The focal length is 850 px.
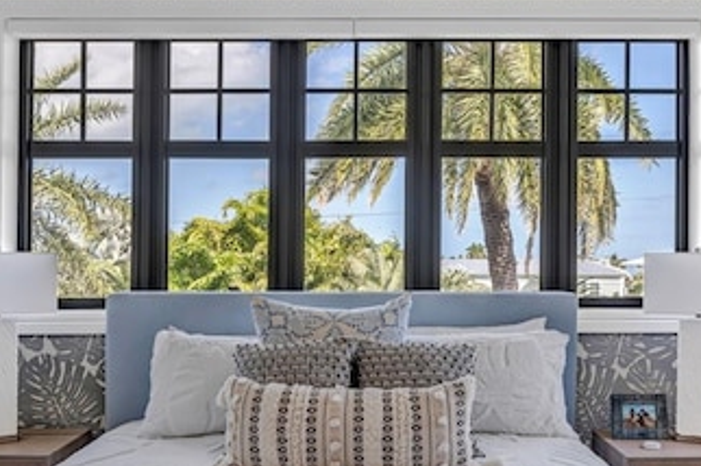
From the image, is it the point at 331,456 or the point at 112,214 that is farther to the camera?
the point at 112,214

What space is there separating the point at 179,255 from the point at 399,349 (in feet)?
4.36

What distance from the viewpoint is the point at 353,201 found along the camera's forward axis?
370 centimetres

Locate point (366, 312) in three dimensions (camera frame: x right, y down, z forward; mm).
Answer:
(60, 292, 3101)

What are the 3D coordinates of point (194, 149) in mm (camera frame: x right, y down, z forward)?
(-679, -363, 3717)

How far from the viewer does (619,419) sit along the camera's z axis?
10.8ft

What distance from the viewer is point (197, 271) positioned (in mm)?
3704

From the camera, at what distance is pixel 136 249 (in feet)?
12.1

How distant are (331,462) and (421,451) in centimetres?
26

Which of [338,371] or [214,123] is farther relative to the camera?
[214,123]

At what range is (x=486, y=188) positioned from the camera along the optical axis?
3.70 m

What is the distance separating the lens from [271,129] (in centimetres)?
372

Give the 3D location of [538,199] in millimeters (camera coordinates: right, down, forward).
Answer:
(817, -144, 3694)

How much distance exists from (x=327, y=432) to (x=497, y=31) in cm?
195

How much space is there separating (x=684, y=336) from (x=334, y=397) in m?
1.50

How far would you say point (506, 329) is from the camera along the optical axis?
3329 millimetres

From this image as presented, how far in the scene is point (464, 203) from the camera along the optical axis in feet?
12.1

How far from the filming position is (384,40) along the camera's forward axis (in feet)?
12.0

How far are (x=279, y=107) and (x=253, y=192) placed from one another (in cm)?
39

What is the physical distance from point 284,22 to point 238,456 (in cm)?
190

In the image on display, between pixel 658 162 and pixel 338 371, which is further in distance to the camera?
pixel 658 162
